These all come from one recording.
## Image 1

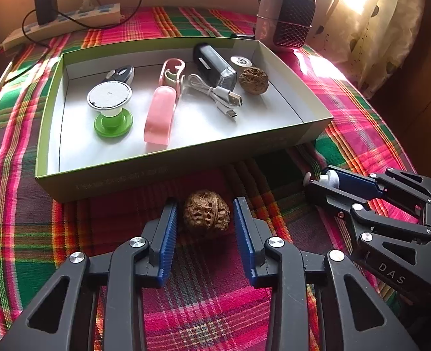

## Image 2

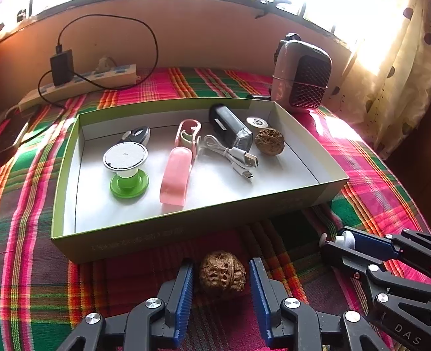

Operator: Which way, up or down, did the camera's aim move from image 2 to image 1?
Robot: Down.
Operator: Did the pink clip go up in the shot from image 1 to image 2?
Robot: No.
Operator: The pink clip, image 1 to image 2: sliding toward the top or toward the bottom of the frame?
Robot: Toward the bottom.
